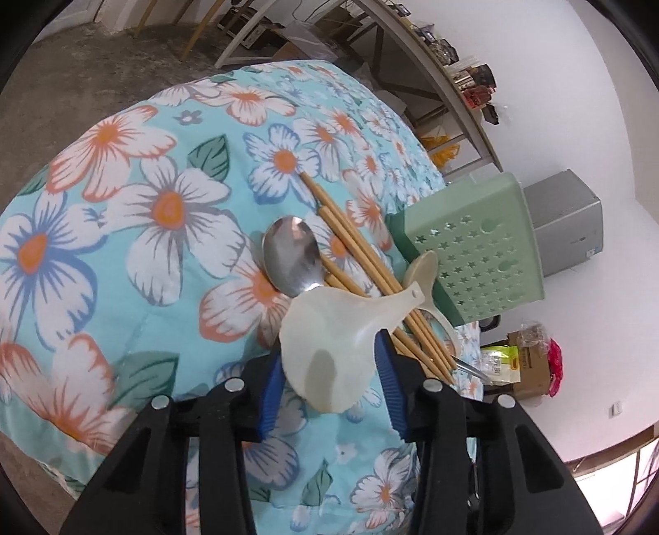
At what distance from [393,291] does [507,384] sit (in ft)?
5.963

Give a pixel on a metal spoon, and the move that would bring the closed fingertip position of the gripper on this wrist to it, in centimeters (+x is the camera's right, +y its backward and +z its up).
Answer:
(290, 251), offset (-1.8, 1.0, 4.7)

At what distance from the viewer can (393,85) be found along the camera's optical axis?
1.368 metres

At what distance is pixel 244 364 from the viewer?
100 millimetres

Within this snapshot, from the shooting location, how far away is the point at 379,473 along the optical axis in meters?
0.134

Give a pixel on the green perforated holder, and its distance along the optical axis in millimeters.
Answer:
(478, 247), 218 millimeters

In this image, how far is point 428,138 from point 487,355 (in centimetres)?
160.3

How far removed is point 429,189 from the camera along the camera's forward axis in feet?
1.324

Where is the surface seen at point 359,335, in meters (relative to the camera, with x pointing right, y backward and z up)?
(0.016, -0.137, -0.032)

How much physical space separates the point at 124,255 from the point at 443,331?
0.998ft

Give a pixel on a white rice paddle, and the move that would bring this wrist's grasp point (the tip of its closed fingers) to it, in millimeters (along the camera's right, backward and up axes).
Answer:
[334,350], offset (2, 8, -2)

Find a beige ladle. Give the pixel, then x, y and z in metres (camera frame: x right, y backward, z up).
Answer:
(422, 268), at (0.083, -0.216, 0.008)

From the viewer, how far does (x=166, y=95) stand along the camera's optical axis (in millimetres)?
105

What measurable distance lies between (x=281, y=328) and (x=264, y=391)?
0.112 feet

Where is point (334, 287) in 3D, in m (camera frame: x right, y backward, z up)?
(0.003, -0.153, -0.006)

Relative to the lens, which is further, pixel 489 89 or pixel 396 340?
pixel 489 89

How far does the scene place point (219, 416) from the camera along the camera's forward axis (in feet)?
0.198

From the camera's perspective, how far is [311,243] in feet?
0.422

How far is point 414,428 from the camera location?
0.208 feet

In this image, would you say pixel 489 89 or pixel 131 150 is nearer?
pixel 131 150
